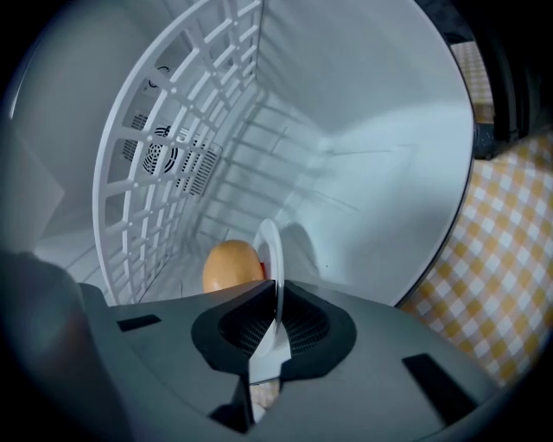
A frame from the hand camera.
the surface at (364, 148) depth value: 12.3 cm.
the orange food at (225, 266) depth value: 11.4 cm.
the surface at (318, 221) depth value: 14.9 cm.
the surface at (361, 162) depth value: 12.1 cm.
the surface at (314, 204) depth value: 17.4 cm.
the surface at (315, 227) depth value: 14.9 cm.
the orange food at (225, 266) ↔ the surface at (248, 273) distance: 2.2 cm.
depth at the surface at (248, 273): 11.3 cm.
